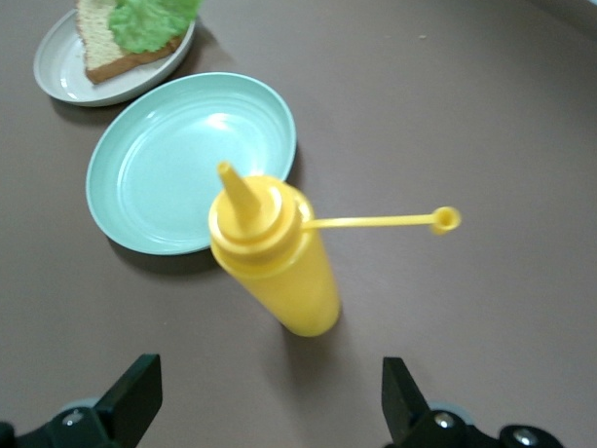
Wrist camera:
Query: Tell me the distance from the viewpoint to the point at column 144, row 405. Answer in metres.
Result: 0.134
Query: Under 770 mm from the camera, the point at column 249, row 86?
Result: Yes
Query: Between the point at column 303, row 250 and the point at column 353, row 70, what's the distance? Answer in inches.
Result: 11.4
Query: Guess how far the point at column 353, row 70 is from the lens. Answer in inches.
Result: 15.3
